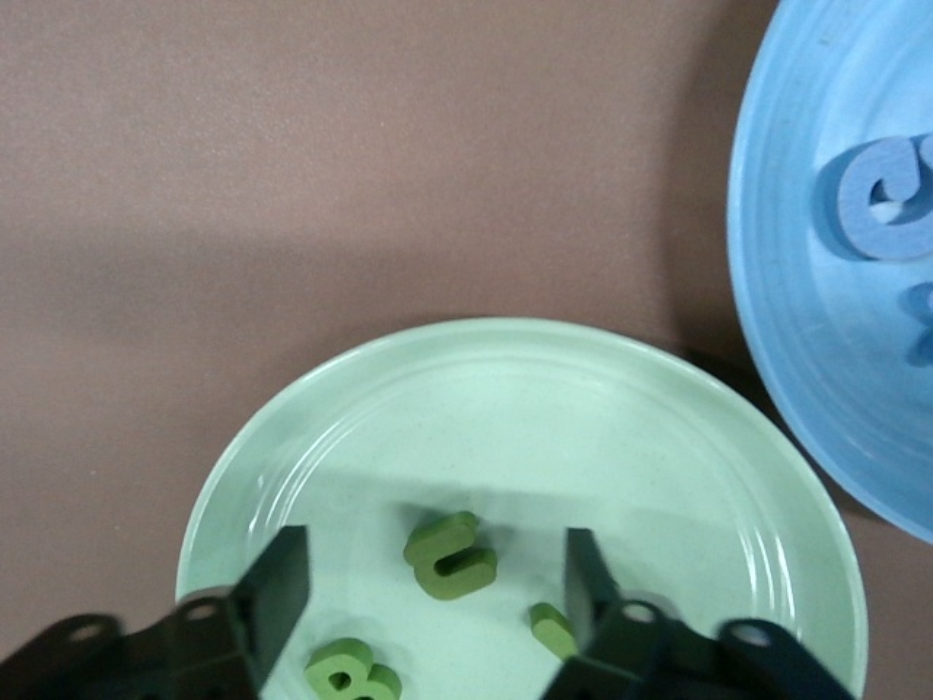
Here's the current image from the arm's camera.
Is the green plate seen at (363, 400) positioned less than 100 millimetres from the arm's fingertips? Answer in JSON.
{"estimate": true}
